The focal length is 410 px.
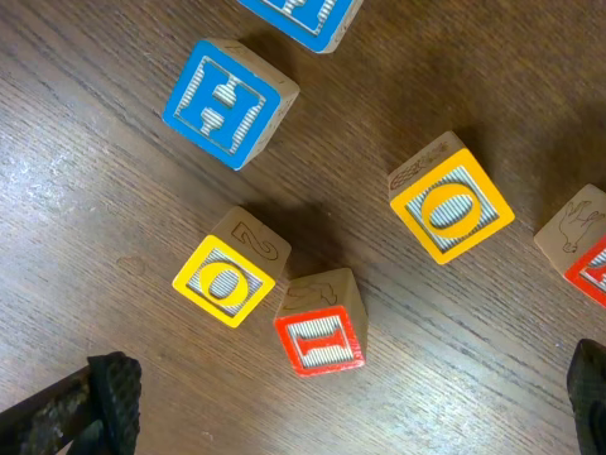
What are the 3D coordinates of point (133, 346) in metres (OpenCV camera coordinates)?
(-0.087, 0.062, 0.220)

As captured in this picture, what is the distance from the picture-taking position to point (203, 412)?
23.1 centimetres

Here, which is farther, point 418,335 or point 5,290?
point 5,290

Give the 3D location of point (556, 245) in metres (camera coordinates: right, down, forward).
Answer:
(0.092, 0.007, 0.141)

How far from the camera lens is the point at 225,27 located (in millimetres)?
149

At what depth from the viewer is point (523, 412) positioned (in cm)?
19.3

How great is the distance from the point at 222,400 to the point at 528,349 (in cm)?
15.7

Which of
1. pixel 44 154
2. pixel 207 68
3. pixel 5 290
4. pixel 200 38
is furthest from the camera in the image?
pixel 5 290

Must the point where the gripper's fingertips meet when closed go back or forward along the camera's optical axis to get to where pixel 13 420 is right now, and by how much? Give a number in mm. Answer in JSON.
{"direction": "back", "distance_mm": 26}

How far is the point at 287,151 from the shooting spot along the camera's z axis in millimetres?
163

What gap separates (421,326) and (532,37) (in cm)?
12.4

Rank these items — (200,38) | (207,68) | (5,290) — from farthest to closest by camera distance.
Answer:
(5,290) > (200,38) > (207,68)

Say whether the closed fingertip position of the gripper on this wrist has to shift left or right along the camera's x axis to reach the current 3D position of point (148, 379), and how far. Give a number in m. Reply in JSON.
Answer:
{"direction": "left", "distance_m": 0.043}

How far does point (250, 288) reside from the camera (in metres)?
0.155

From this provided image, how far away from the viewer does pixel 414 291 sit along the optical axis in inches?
6.97

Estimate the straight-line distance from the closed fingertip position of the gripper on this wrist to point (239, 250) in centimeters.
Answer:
6.9

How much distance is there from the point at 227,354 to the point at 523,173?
6.31 inches

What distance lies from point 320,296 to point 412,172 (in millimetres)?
61

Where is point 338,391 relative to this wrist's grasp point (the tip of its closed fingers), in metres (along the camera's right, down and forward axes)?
(0.010, 0.050, 0.113)

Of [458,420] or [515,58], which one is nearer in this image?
[515,58]

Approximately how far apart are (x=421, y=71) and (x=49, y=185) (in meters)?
0.163

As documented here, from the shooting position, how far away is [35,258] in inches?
8.17

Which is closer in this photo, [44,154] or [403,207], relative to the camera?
[403,207]

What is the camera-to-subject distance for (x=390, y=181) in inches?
5.91

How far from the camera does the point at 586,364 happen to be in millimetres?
77

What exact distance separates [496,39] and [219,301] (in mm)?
136

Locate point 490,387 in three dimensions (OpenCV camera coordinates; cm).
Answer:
(9.1, 7.8, 19.0)
